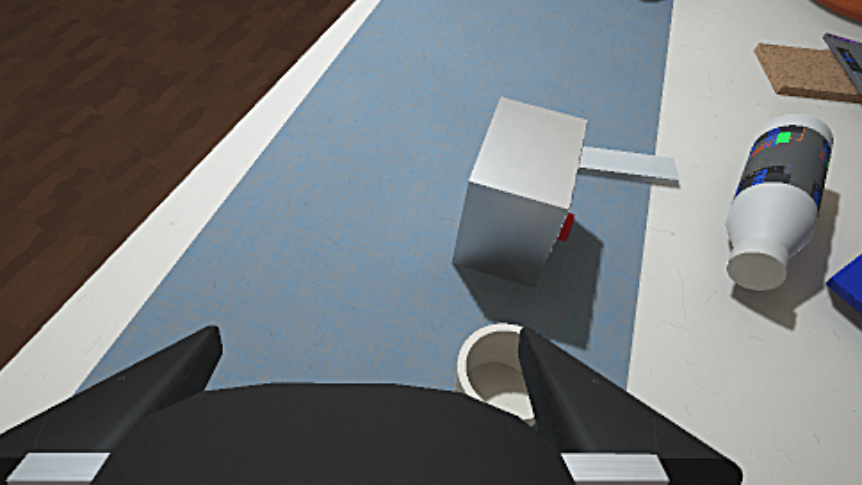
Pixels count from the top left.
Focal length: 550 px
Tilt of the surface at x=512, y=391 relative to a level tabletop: 0°
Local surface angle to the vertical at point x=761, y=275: 0°
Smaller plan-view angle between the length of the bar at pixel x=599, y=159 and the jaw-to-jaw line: 5°
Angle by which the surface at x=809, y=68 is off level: 0°
